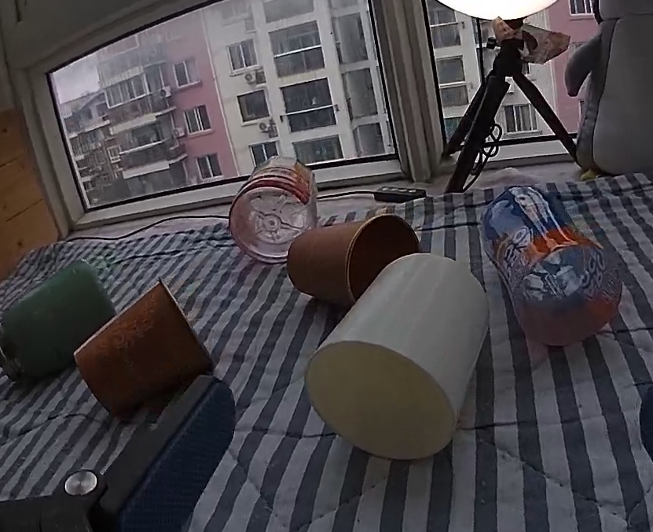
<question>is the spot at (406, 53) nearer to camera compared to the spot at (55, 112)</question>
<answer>Yes.</answer>
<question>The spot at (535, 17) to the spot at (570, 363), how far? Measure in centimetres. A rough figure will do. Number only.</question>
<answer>46</answer>
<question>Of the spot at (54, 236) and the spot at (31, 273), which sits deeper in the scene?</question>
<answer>spot at (54, 236)</answer>
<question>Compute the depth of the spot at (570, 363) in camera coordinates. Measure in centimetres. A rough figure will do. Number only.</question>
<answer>25</answer>
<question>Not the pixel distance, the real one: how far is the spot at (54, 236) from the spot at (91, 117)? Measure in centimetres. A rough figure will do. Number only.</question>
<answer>23</answer>
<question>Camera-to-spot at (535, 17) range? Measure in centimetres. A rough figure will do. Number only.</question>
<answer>50</answer>
